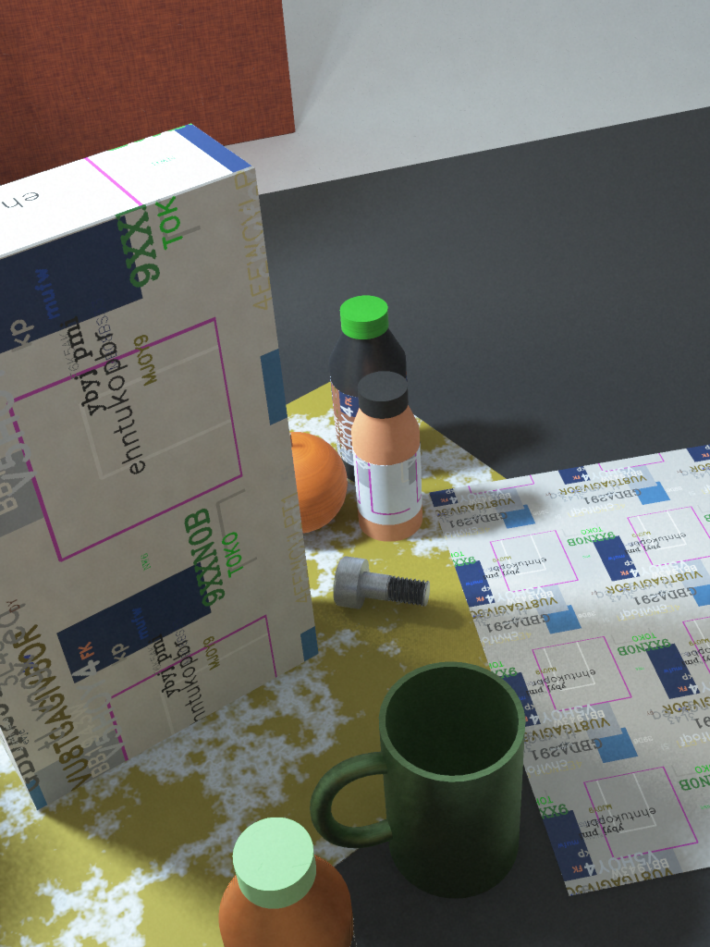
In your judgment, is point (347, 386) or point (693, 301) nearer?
point (347, 386)

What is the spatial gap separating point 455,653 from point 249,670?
0.120m

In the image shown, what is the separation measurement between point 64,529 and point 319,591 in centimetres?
23.0

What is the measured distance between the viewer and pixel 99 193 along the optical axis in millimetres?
460

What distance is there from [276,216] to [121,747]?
603 millimetres

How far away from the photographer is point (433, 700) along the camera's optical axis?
552mm

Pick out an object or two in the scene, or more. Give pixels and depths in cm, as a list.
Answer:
- bottle (386, 459): 69.4 cm
- bolt (373, 585): 68.4 cm

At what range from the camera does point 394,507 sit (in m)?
0.721

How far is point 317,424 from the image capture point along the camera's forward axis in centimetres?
83.6

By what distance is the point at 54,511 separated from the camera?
1.661ft

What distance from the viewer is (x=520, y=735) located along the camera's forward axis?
505 millimetres

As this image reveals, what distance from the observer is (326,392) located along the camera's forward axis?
86.5cm

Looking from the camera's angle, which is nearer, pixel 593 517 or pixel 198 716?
pixel 198 716

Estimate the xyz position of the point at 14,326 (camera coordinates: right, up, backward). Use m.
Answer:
(-0.133, 0.057, -0.447)

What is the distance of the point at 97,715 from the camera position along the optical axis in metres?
0.593

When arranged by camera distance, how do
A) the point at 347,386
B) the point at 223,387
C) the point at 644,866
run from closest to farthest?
the point at 223,387
the point at 644,866
the point at 347,386

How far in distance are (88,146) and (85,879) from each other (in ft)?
7.761

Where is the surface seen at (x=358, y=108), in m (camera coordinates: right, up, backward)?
(0.008, 0.918, -2.889)
